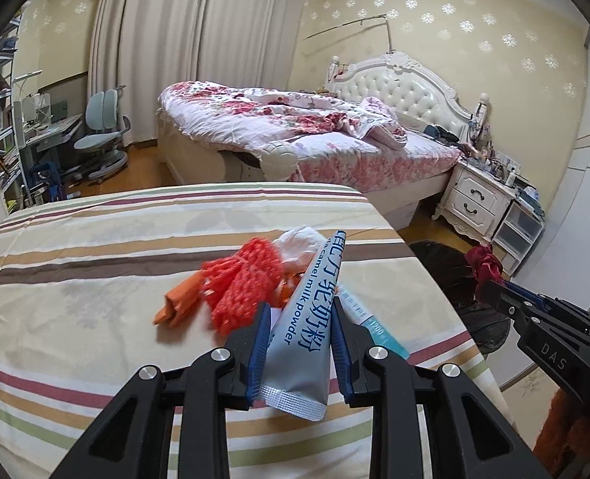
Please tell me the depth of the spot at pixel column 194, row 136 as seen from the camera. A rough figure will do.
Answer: around 808 mm
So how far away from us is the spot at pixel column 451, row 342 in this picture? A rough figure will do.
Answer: around 196 mm
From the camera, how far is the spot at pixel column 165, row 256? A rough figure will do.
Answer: around 235 mm
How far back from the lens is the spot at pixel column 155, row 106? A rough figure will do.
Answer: around 2054 mm
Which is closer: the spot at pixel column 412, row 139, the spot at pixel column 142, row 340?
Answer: the spot at pixel column 142, row 340
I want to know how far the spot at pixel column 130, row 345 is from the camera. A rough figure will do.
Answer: around 150 mm
